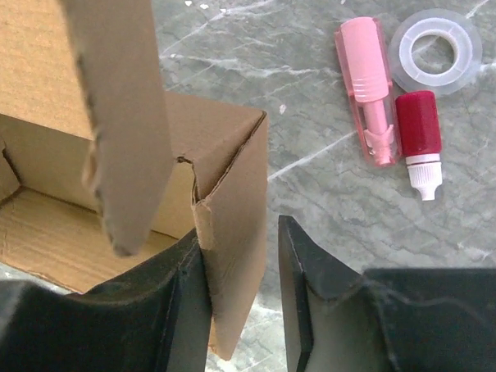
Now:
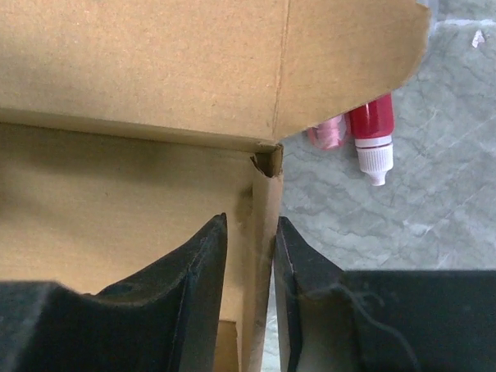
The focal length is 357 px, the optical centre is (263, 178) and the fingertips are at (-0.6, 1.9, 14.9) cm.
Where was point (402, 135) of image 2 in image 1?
[454, 161]
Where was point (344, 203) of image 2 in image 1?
[397, 219]
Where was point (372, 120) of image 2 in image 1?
[419, 137]
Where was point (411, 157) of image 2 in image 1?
[463, 182]
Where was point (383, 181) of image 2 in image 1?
[432, 196]
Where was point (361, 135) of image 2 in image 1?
[409, 152]
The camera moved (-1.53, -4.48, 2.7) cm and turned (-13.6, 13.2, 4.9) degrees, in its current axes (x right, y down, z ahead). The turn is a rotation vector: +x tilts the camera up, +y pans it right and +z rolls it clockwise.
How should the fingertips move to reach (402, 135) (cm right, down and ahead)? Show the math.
Match in image 1: (454, 161)
Lens distortion: small
With the camera's turn undone = (454, 161) rotated by (13.6, -13.2, -4.9) degrees = (358, 66)
Parallax in y = 66 − 135 = -69 px
Pixels from centre = 66 − 178 = -112 px
Depth = (focal length × move down − pixels from centre × move ahead) ÷ parallax = (357 × (-4.48) − (-112) × 2.7) ÷ (-69) = (-1599.36 − (-302.4)) ÷ (-69) = -1296.96 ÷ (-69) = 18.8 cm
Right of the camera = (x − centre x) × depth ÷ focal length = (402 − 263) × 18.8 ÷ 357 = 7.3 cm
Down from the camera = (y − centre y) × depth ÷ focal length = (135 − 178) × 18.8 ÷ 357 = -2.3 cm
Offset = (right, down, depth) − fingertips = (7.3, -2.3, 18.8) − (-0.6, 1.9, 14.9) = (7.9, -4.2, 3.9) cm
If I closed now, would that point be between the fingertips? no
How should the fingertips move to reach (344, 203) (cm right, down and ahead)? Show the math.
Match in image 1: (397, 219)
Lens distortion: small
With the camera's turn undone = (397, 219) rotated by (13.6, -13.2, -4.9) degrees = (309, 126)
Parallax in y = 126 − 203 = -77 px
Pixels from centre = 126 − 178 = -52 px
Depth = (focal length × move down − pixels from centre × move ahead) ÷ parallax = (357 × (-4.48) − (-52) × 2.7) ÷ (-77) = (-1599.36 − (-140.4)) ÷ (-77) = -1458.96 ÷ (-77) = 18.9 cm
Right of the camera = (x − centre x) × depth ÷ focal length = (344 − 263) × 18.9 ÷ 357 = 4.3 cm
Down from the camera = (y − centre y) × depth ÷ focal length = (203 − 178) × 18.9 ÷ 357 = 1.3 cm
Offset = (right, down, depth) − fingertips = (4.3, 1.3, 18.9) − (-0.6, 1.9, 14.9) = (4.9, -0.6, 4.0) cm
If I closed now, would that point be between the fingertips? no
